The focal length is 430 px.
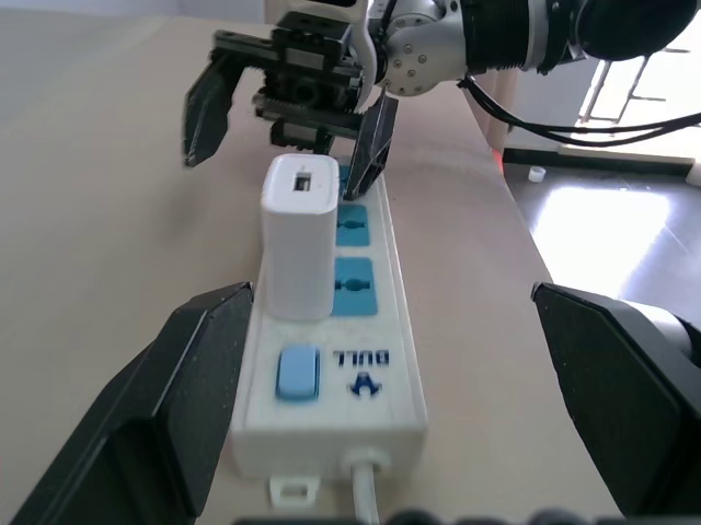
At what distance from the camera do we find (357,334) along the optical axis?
15.2cm

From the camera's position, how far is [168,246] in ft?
0.747

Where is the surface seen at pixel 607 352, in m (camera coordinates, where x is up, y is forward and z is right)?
(-0.016, 0.075, 0.045)

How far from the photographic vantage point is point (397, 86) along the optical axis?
292mm

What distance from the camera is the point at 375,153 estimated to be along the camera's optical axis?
0.661ft

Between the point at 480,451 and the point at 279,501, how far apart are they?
0.248ft

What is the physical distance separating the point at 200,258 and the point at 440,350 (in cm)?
12.9

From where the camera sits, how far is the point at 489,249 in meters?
0.252

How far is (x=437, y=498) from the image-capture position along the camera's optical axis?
14.9 cm

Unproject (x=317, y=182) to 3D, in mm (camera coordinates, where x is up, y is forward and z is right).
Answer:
(27, 141, -11)

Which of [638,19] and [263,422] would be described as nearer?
[263,422]

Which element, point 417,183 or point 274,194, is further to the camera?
point 417,183

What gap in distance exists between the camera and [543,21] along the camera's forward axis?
0.261 metres

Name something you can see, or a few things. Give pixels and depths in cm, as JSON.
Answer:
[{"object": "long white power strip", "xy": [347, 362], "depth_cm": 14.2}, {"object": "small white boxy plastic charger", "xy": [300, 235], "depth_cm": 13.3}]

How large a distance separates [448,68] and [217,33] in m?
0.149

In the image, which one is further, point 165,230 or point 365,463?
point 165,230

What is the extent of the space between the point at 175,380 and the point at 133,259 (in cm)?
17.7

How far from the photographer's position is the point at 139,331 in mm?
185
